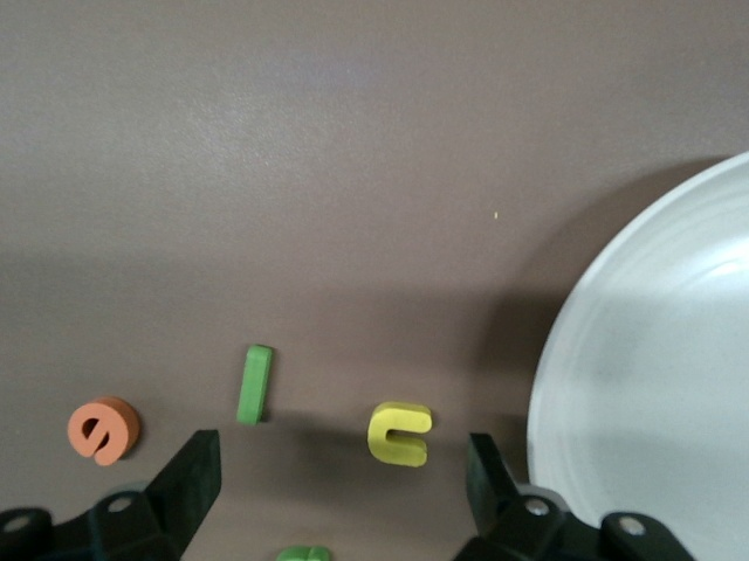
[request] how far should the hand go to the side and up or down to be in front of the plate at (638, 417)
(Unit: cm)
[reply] 11.0 right / 0.7 up
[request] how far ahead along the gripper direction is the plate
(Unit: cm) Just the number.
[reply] 0.7
